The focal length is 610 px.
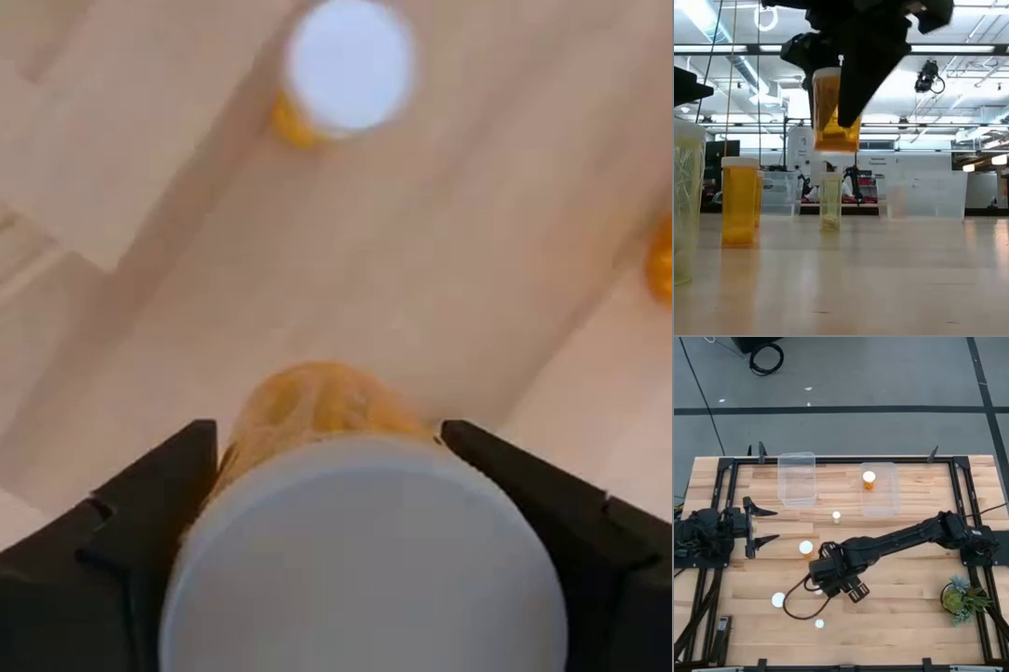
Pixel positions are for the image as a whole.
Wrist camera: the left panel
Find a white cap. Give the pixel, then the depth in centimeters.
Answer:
(360, 559), 6.4 centimeters

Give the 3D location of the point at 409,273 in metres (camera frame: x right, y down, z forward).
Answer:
(0.024, -0.021, 0.205)

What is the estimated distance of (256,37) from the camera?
0.598 ft

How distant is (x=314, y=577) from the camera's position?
64mm

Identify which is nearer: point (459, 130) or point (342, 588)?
point (342, 588)

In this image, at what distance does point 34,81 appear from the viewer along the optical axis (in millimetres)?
171

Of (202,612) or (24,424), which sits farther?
(24,424)

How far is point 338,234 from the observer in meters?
0.20

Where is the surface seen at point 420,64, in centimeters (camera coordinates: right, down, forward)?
(2.6, -8.5, 19.4)

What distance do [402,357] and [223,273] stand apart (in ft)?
0.22

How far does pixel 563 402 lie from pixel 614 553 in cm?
17.0

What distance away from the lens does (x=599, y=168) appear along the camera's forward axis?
0.21 m

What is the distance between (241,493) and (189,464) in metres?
0.02

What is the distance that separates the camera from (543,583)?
67 millimetres

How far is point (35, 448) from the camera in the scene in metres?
0.19

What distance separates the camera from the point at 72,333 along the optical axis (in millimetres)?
186

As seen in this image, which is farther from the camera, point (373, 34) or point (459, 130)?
point (459, 130)

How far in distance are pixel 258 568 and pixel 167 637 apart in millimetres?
13
